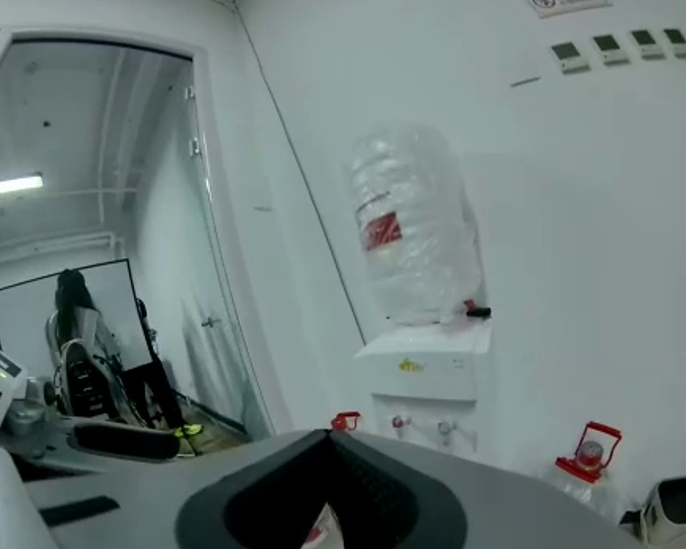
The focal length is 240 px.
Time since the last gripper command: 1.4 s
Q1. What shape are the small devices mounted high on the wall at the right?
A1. Rectangular

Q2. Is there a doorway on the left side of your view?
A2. Yes, there is an open doorway on the left.

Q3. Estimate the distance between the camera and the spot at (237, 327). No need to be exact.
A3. About 32 inches.

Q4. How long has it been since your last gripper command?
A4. 1.4 s

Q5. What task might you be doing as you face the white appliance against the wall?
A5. Possibly approaching the water dispenser

